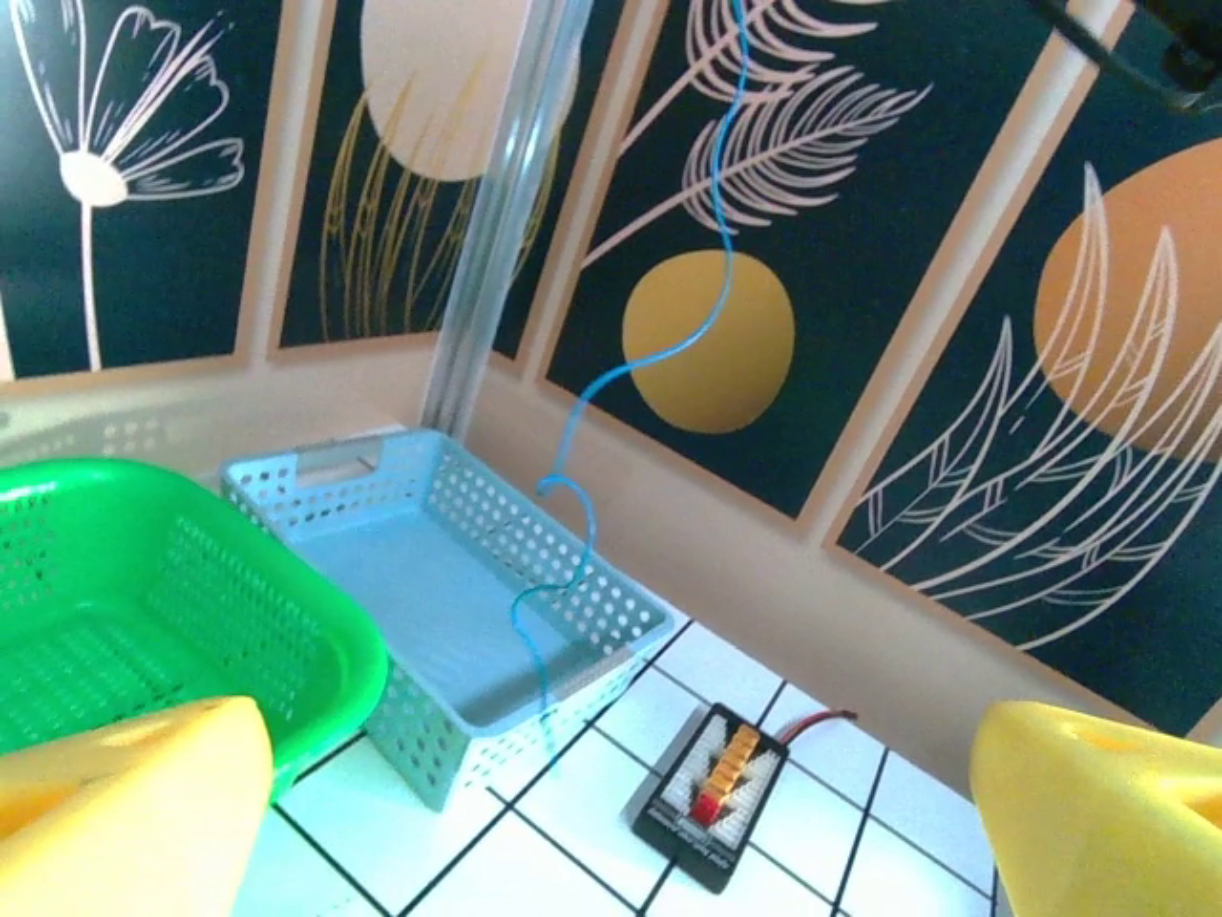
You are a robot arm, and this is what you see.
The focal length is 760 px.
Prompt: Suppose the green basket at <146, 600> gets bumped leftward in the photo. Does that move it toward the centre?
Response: No

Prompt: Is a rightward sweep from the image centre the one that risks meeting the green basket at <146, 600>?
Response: No

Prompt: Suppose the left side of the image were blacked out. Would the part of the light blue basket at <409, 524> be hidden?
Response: Yes

